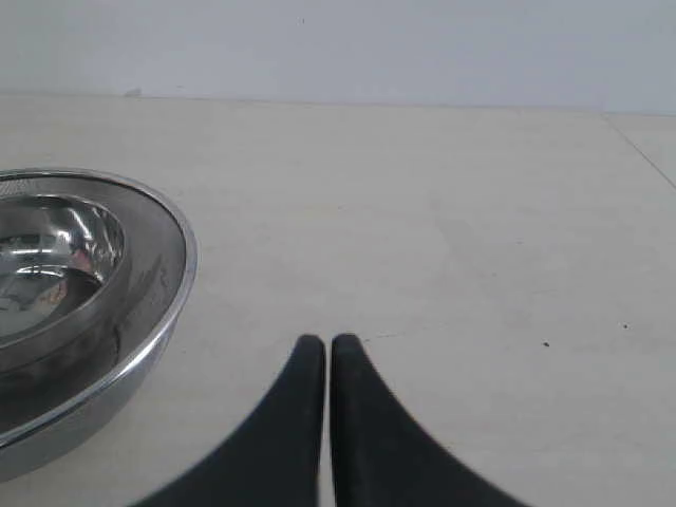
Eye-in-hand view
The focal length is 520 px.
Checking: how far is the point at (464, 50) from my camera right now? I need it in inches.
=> The depth is 24.0 in.
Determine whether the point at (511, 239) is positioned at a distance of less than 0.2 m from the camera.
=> nope
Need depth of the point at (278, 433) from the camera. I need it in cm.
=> Roughly 7.6 cm.
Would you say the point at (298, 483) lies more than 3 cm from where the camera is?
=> yep
